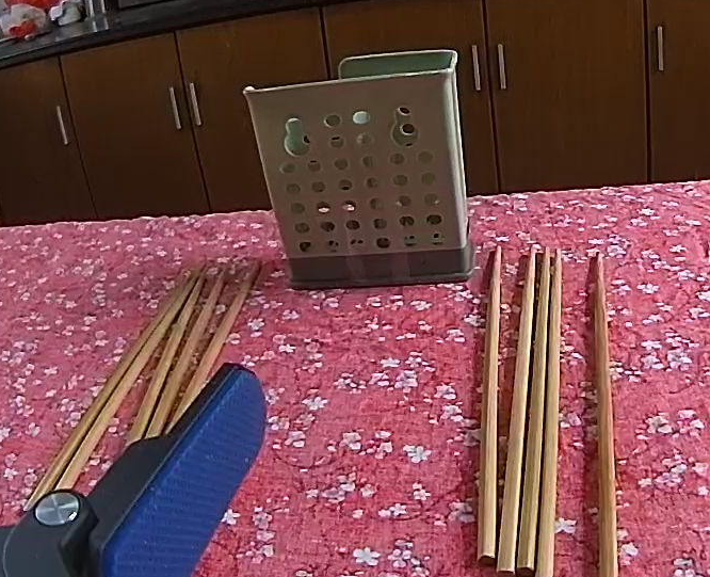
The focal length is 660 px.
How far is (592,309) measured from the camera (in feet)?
1.26

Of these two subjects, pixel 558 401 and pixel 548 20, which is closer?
pixel 558 401

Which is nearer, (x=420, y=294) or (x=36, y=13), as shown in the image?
(x=420, y=294)

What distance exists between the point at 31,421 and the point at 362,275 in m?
0.25

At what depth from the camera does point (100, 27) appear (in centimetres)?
168.0

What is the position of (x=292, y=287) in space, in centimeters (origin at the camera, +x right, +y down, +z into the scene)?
(-4.5, 0.0, 47.6)

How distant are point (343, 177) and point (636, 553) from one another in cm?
28.5

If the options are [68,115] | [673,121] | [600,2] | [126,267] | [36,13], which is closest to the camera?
[126,267]

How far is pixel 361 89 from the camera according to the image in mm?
383

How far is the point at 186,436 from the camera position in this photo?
103 mm

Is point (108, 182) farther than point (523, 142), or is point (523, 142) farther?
point (108, 182)

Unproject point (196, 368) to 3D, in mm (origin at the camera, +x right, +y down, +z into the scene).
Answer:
(-100, 51, 404)

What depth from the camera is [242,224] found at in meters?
0.59

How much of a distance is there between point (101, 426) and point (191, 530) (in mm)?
295

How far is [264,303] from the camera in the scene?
1.523 ft

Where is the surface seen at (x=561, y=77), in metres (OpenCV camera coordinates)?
(0.475, -0.494, 1.432)

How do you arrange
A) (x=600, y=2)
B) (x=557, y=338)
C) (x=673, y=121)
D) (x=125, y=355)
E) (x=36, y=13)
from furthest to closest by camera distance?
1. (x=36, y=13)
2. (x=673, y=121)
3. (x=600, y=2)
4. (x=125, y=355)
5. (x=557, y=338)

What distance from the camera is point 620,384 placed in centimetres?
31.8

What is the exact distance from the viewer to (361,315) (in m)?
0.43

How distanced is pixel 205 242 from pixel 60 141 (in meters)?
1.41

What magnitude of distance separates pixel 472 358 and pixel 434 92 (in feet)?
0.52

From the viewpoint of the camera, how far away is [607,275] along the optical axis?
41.2 cm

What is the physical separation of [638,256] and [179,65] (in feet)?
4.62
